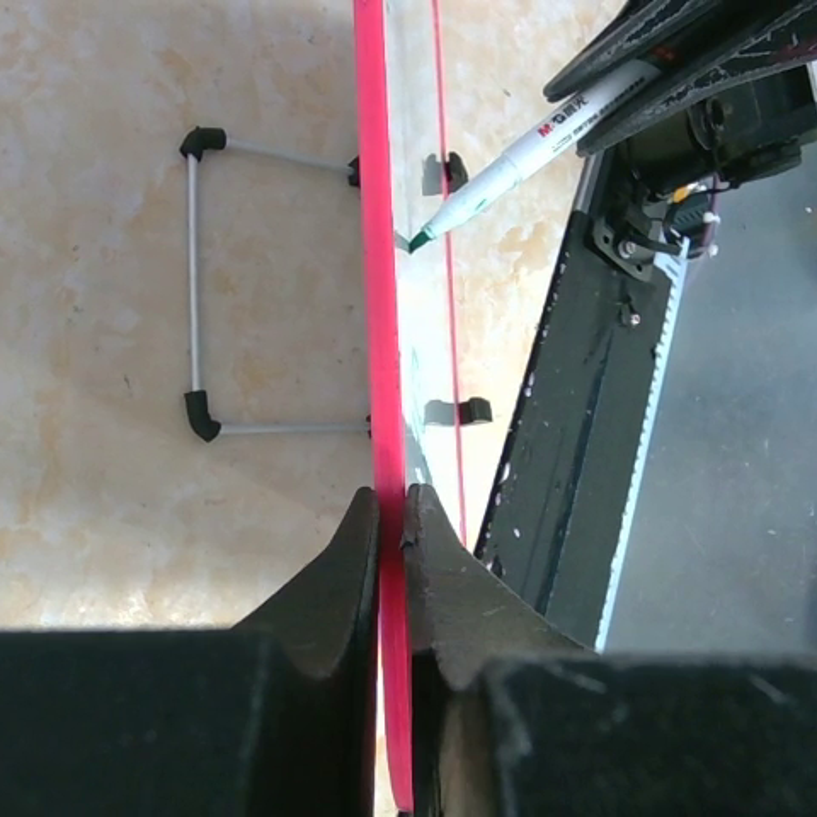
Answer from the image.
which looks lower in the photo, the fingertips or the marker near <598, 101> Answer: The fingertips.
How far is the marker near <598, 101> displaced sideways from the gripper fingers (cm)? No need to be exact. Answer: Right by 5 cm.
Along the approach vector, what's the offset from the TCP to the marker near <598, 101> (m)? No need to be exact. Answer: Approx. 0.10 m.
